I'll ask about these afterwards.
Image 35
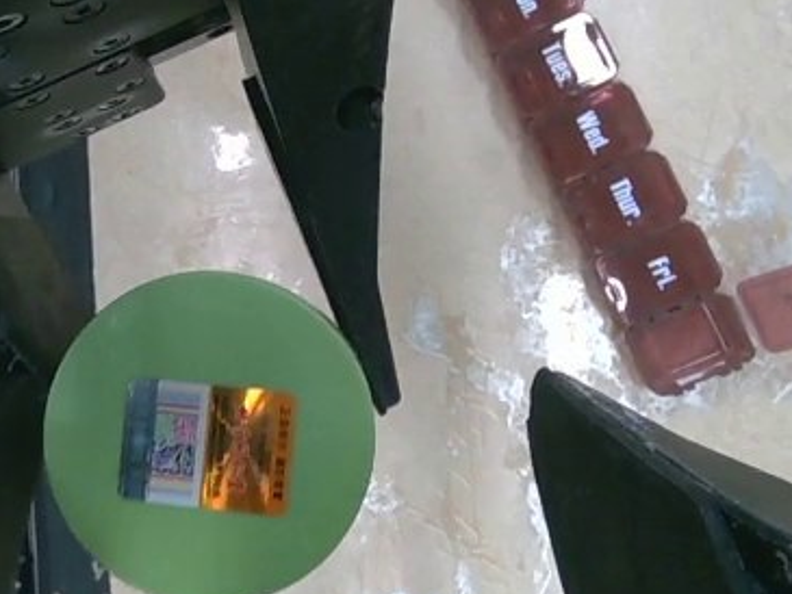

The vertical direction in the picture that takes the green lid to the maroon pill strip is up.
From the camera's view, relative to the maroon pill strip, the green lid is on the left.
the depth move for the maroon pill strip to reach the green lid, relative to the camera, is closer
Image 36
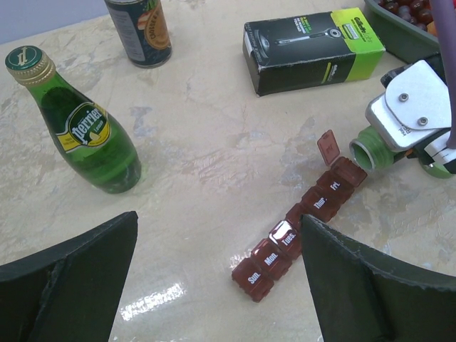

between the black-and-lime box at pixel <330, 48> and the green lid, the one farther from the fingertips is the black-and-lime box.
